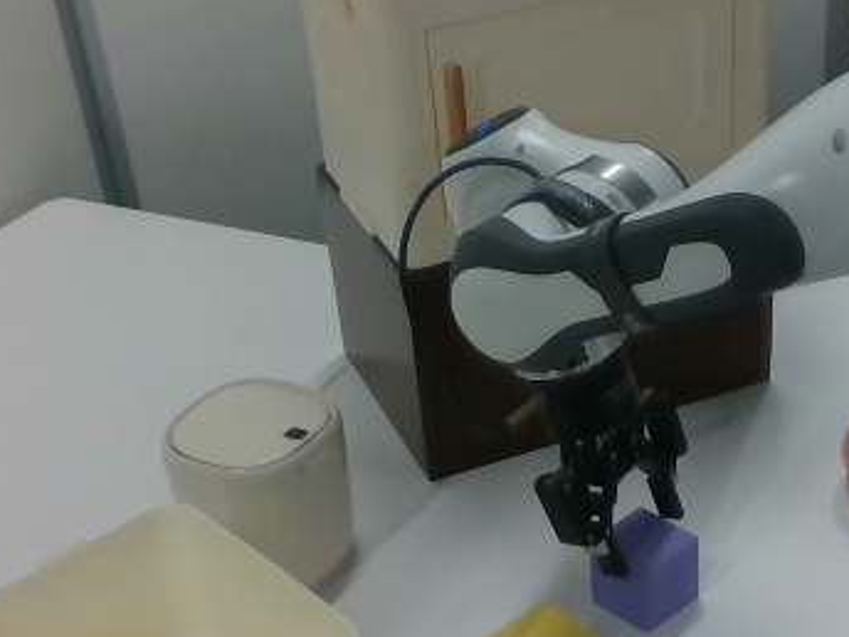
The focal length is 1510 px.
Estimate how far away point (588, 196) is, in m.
0.923
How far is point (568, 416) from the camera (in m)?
1.068
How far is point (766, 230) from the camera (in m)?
0.770
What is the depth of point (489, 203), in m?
0.995
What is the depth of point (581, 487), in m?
1.117
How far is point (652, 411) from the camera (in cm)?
114.4
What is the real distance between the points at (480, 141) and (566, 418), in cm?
21.1
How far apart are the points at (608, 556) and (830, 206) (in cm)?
42.2
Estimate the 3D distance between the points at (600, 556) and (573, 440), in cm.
9.5
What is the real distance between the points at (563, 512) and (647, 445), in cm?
9.2
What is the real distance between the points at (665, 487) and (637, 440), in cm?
6.6
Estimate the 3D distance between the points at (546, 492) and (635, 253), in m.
0.299
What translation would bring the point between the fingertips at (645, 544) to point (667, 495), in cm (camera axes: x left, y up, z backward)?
-1.8, 3.7, -0.9
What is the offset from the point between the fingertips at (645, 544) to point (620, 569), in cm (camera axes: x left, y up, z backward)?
2.2, -1.5, 3.5
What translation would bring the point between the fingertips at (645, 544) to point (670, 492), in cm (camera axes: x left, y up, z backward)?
-2.0, 3.9, -0.5
